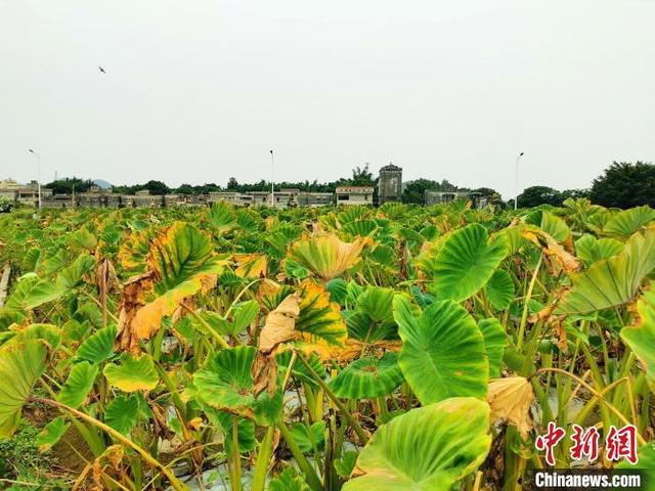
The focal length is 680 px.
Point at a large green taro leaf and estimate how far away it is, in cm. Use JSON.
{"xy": [441, 351], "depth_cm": 242.2}
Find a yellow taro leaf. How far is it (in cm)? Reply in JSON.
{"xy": [168, 305], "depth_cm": 254.4}
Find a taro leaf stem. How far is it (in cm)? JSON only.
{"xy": [336, 402], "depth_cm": 264.6}
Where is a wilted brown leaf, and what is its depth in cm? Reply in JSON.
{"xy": [272, 341], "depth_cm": 226.6}
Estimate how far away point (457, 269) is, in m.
3.306
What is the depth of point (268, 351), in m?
2.250
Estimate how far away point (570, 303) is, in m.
2.701
